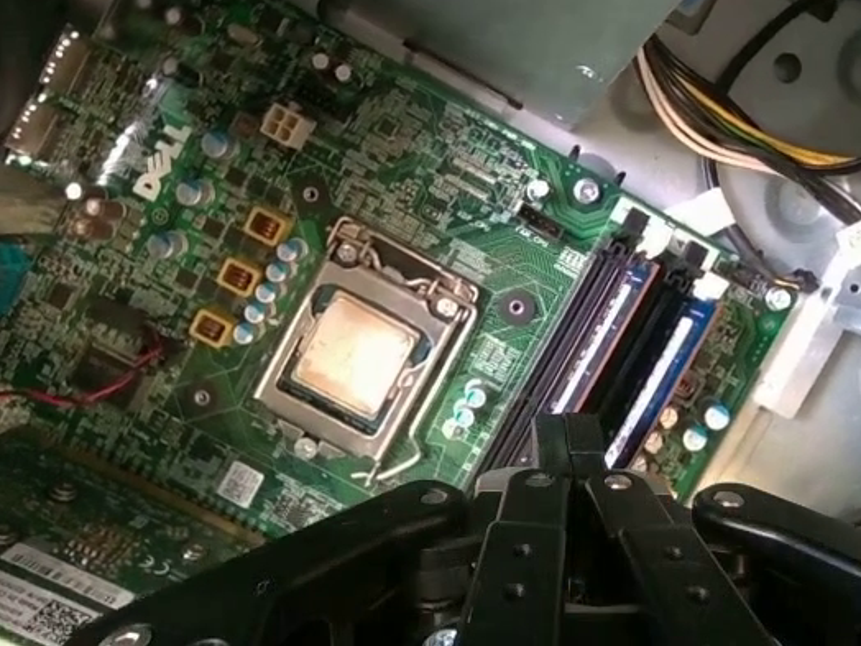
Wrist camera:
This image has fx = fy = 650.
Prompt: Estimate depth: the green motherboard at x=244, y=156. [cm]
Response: It's about 20.5cm away.

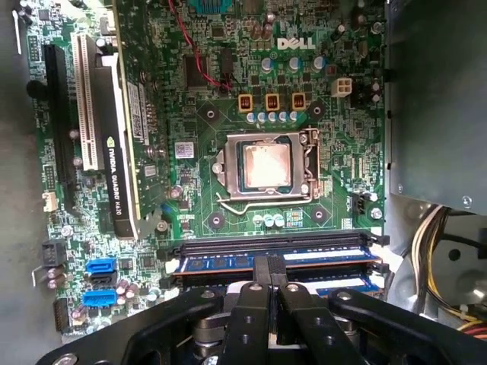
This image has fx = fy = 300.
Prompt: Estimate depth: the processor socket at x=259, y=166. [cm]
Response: It's about 20.9cm away.

